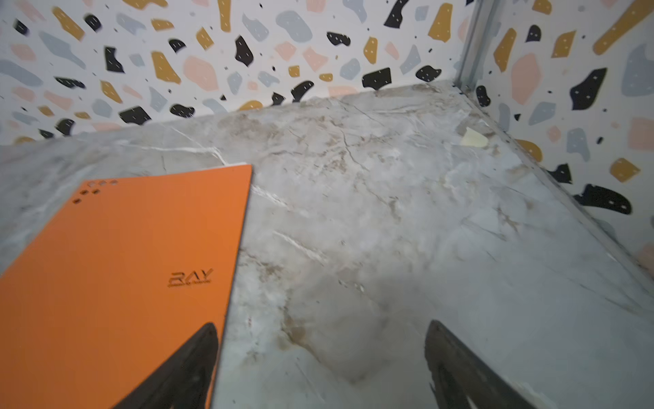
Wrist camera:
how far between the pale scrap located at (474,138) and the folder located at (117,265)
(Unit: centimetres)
44.6cm
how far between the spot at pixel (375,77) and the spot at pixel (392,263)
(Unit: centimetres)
36.0cm
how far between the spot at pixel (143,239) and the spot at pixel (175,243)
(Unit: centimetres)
4.3cm
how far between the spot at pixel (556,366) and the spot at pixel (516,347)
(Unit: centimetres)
2.2cm
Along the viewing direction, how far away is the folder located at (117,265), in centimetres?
23.9cm
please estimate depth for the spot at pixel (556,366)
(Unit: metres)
0.151m
